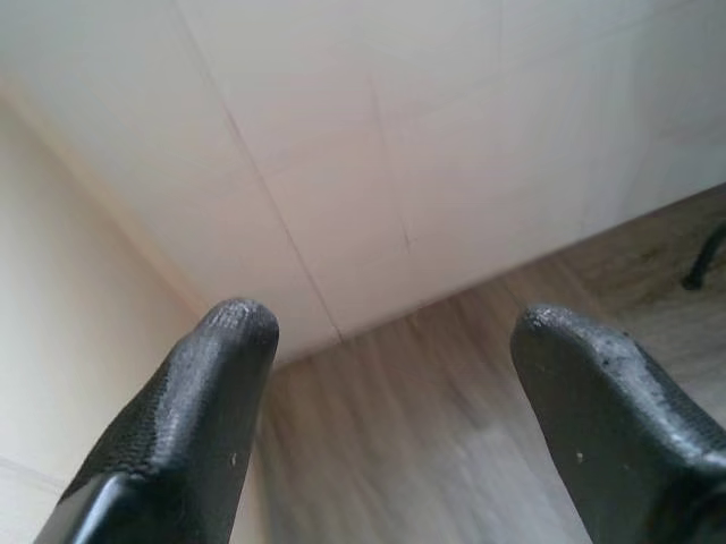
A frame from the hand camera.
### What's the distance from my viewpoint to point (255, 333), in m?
0.090 meters

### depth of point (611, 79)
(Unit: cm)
76.8 centimeters

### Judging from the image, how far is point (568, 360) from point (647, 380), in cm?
1.5 centimeters

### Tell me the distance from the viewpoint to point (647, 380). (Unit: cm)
6.6 centimeters

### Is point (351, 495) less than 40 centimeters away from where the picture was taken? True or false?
false

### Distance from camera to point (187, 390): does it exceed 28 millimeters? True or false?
true

